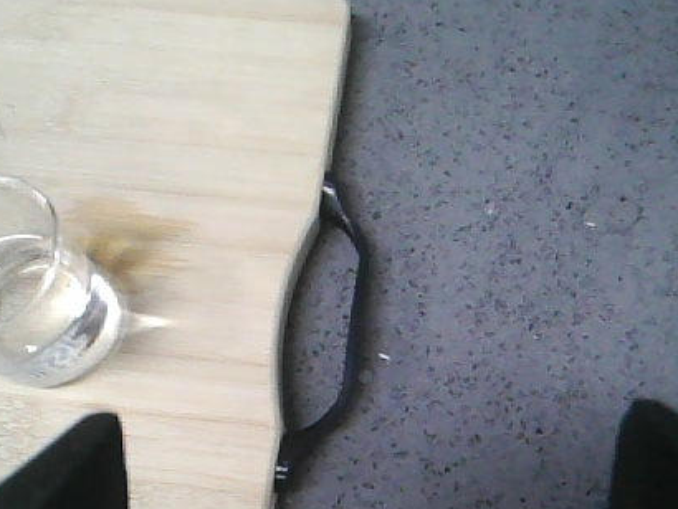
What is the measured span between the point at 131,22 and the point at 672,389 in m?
0.246

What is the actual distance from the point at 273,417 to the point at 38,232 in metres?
0.090

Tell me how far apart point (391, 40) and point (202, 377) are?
0.164 m

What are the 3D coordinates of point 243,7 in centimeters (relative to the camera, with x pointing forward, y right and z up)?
(32.7, -3.8, 9.9)

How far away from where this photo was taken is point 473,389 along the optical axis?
276 mm

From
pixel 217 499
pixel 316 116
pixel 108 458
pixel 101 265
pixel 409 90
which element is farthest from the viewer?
pixel 409 90

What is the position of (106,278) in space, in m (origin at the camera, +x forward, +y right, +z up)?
(0.270, -0.076, -0.008)

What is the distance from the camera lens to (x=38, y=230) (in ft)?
0.806

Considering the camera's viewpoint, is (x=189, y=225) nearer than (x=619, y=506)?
No

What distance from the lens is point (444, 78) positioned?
12.98 inches

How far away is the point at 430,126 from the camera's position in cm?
32.0

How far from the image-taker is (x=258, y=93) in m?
0.310

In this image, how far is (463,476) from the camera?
0.865ft

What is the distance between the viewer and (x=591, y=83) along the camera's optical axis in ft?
1.065

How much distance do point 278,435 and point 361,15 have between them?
18.5 cm

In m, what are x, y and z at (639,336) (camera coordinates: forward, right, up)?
(0.280, 0.105, -0.029)

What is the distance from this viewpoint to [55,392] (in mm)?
266

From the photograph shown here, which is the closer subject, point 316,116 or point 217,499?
point 217,499

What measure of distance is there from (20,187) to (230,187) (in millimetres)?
81

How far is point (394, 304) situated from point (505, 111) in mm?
94

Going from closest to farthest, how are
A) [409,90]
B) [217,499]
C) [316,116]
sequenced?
[217,499] → [316,116] → [409,90]

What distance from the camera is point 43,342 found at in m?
0.246

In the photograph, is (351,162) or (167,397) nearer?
(167,397)
